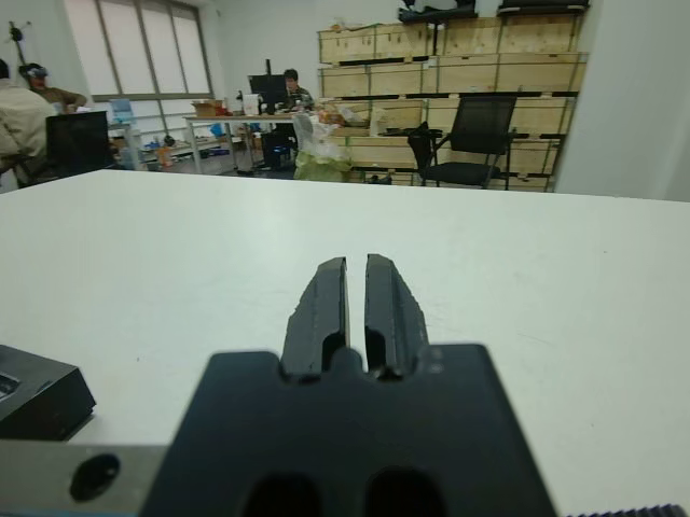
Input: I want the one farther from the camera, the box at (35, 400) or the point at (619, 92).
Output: point at (619, 92)
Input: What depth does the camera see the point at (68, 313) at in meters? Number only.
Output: 0.249
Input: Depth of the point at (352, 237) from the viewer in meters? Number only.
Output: 0.372
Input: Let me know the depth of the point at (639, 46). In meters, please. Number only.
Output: 1.776
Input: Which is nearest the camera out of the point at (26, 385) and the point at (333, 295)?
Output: point at (333, 295)
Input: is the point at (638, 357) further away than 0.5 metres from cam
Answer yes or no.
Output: No.
